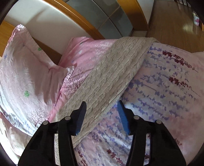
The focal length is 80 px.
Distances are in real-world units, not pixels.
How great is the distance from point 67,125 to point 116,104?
8.2cm

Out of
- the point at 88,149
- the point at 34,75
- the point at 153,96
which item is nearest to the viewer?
the point at 153,96

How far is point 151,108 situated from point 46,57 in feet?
1.08

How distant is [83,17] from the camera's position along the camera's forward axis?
1.027ft

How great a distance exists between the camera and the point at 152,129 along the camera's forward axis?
2.21 inches

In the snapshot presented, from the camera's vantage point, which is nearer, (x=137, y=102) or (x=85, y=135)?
(x=137, y=102)

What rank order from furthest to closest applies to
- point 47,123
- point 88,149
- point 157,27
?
point 157,27, point 88,149, point 47,123

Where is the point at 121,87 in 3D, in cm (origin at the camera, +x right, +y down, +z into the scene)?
(3.2, 0.7, 12.5)

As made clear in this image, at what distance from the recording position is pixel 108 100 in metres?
0.13

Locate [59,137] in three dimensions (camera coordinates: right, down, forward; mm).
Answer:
(-35, 45, 47)

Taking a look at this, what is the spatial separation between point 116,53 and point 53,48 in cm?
31.7

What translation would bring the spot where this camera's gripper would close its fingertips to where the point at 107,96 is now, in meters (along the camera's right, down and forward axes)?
(0.008, -0.013, 0.007)

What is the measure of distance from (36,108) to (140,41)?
36.5 centimetres

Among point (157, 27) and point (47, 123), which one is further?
point (157, 27)

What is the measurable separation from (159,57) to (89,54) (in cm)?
19.3

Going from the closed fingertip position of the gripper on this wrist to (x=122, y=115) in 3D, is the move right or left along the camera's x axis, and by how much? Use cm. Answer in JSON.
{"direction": "right", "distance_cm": 2.4}

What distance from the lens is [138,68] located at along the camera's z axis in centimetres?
11.7

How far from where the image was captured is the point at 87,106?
0.16 m

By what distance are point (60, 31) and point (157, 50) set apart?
405 millimetres

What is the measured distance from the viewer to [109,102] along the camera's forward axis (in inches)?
5.04

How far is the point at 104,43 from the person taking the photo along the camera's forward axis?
19.9 cm

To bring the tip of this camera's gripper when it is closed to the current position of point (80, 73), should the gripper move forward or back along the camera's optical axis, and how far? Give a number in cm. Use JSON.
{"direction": "forward", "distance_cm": 9.0}

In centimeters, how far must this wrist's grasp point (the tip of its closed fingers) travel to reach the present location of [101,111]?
1.4

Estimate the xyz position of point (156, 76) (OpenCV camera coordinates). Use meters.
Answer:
(0.078, -0.010, 0.094)

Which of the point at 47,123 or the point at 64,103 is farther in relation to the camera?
the point at 64,103

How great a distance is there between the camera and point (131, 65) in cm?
12.7

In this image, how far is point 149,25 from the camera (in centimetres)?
71.0
